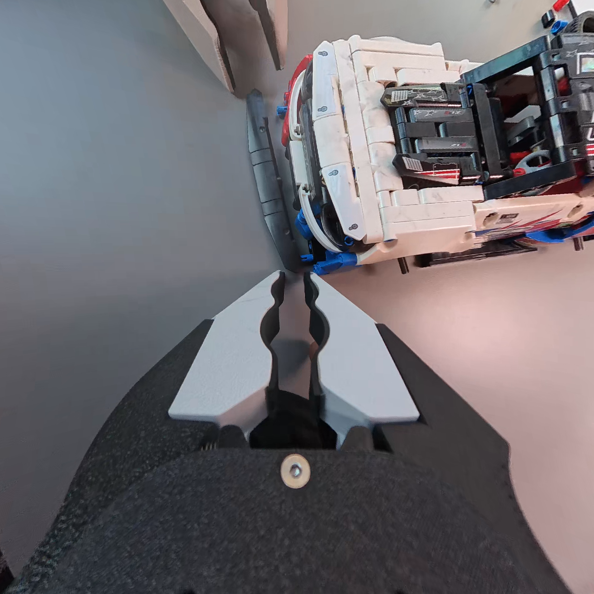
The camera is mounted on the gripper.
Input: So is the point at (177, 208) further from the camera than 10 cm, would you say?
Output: yes
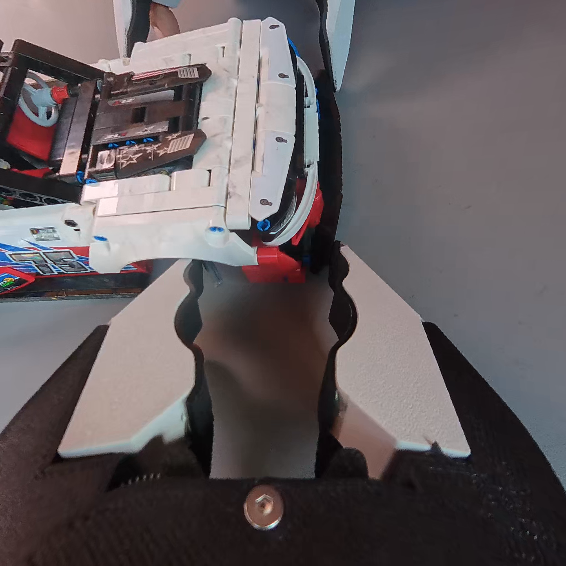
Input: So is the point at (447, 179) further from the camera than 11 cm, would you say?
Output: yes
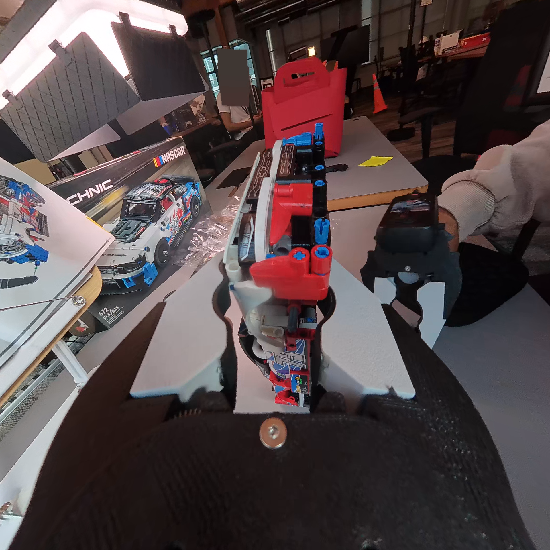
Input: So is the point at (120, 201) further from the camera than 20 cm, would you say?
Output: yes
